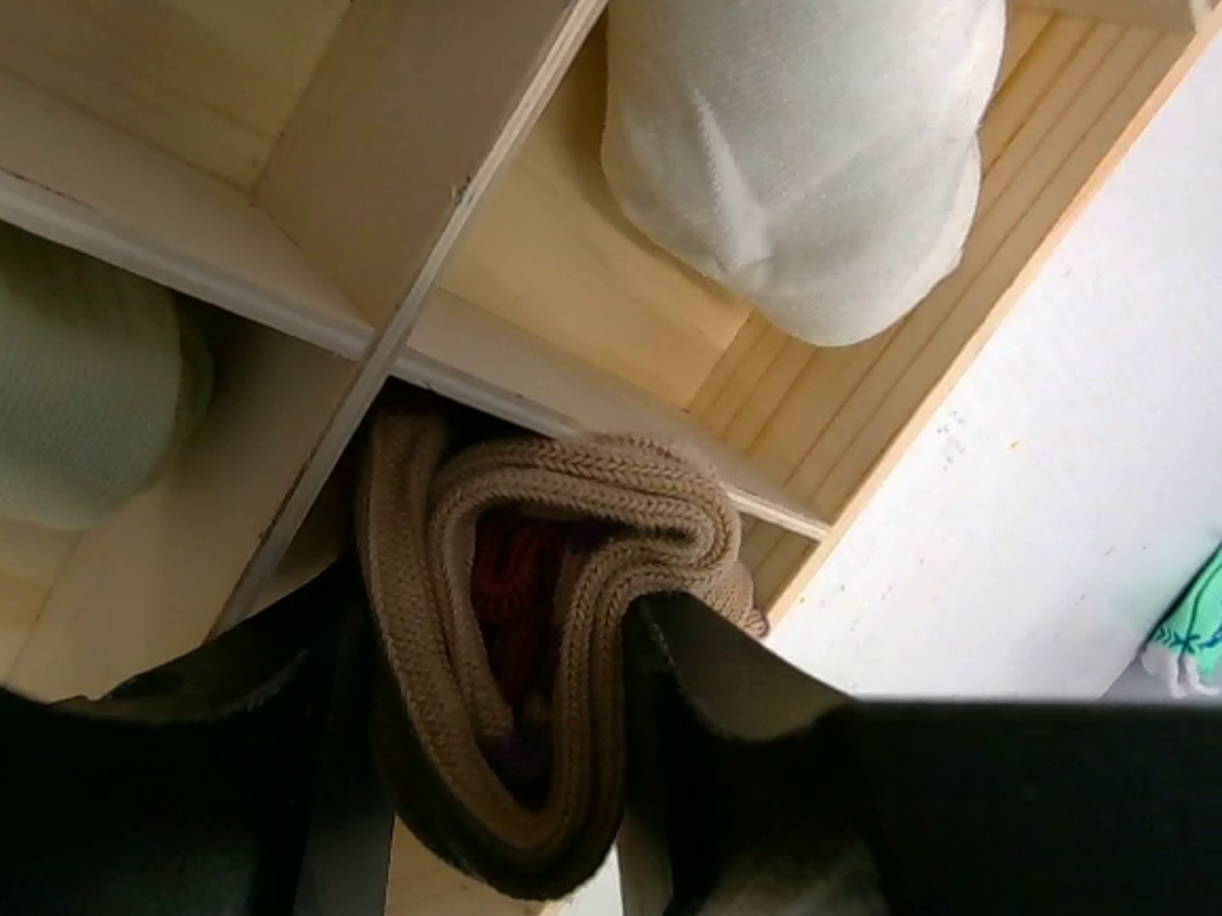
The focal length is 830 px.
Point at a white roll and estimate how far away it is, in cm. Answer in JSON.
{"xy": [800, 112], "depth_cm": 10.1}
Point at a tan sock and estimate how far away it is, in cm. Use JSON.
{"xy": [459, 619], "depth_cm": 10.7}
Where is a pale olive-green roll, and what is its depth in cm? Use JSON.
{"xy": [9, 374], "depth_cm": 7.5}
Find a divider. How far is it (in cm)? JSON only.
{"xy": [444, 157], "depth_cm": 8.4}
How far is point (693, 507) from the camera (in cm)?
11.2
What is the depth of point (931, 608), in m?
0.356
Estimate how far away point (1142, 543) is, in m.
0.496
